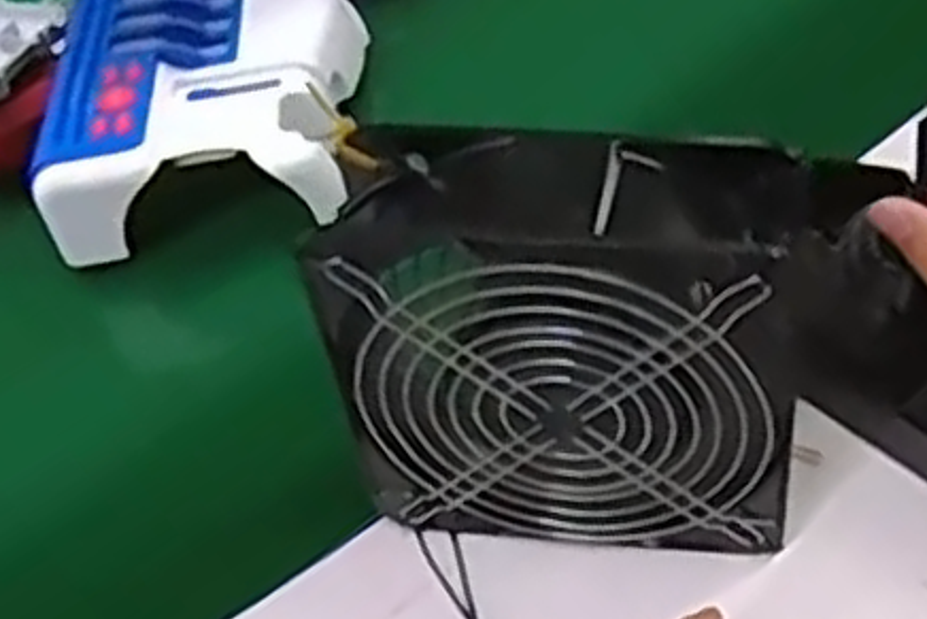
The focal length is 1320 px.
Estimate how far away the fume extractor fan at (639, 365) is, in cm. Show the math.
Edges: (357, 190), (907, 186)
Physical size ≈ 18.9 cm
Apparent size = sqrt((907 - 357)^2 + (190 - 186)^2) = 550 px
Depth = focal length * physical size / apparent size = 1320 * 18.9 / 550 = 45.4 cm
